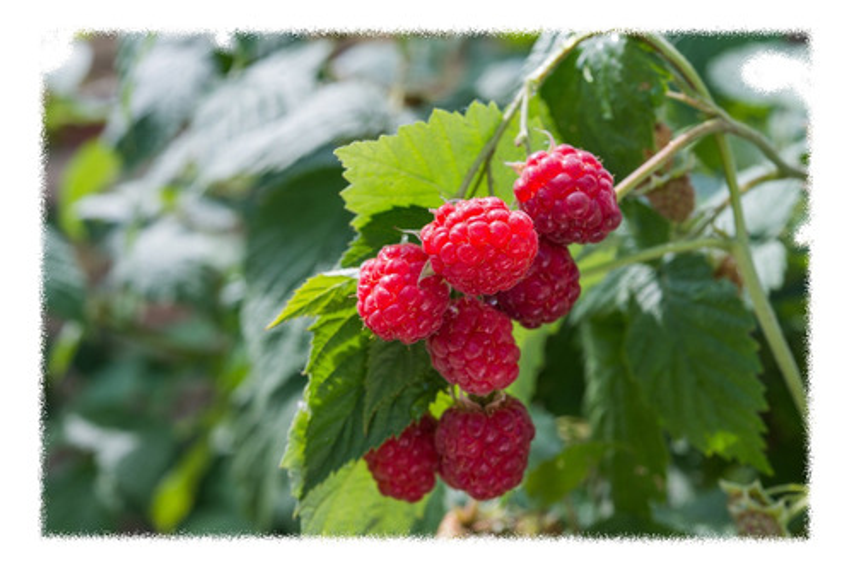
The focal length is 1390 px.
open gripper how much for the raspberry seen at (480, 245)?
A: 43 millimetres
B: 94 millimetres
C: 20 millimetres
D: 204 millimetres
C: 20 millimetres
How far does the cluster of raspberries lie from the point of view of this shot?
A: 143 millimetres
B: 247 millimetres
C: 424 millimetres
B: 247 millimetres
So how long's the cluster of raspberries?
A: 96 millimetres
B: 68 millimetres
B: 68 millimetres
